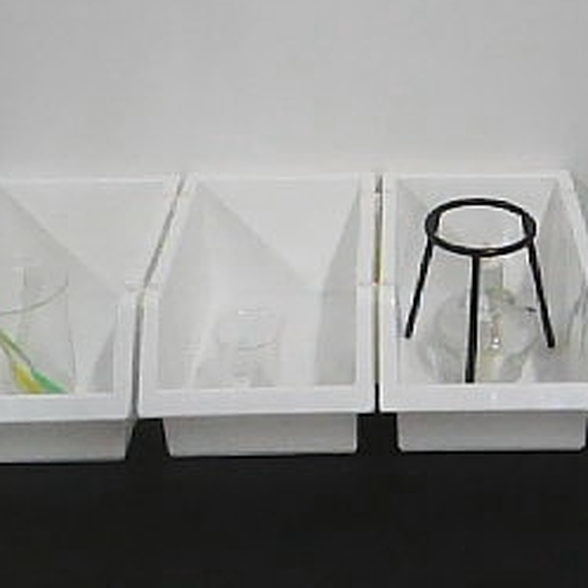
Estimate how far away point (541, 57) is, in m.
0.913
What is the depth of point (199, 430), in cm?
78.2
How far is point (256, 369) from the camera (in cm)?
87.8
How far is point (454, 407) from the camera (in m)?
0.769
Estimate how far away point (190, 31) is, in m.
0.893
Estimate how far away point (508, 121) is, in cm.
93.6
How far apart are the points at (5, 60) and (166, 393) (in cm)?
31.2
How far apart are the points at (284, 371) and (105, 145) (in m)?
0.234
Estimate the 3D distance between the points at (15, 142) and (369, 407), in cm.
38.1
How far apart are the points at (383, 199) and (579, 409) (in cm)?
24.5
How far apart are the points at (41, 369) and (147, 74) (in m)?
0.238
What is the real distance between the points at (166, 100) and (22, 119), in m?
0.117
